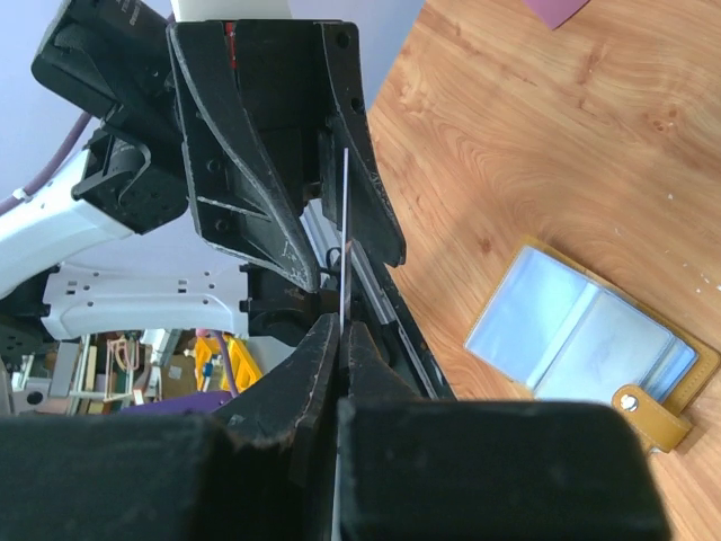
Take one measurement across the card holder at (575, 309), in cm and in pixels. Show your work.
True span: about 13.9 cm
Opposite edges: (495, 293), (684, 407)
Span in the image = sqrt((684 - 495)^2 + (407 - 293)^2) = 221 px
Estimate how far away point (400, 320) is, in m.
0.540
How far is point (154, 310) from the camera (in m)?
0.480
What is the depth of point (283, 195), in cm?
19.9
